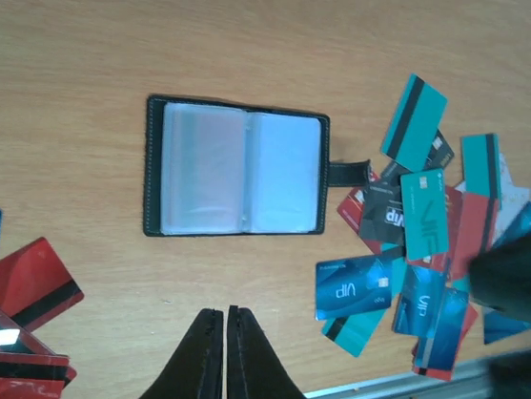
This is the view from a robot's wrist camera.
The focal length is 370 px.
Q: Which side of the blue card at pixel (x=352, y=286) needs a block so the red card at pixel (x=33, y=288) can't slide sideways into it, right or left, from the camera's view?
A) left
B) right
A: A)
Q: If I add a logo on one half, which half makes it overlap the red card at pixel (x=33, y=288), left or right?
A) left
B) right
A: A)
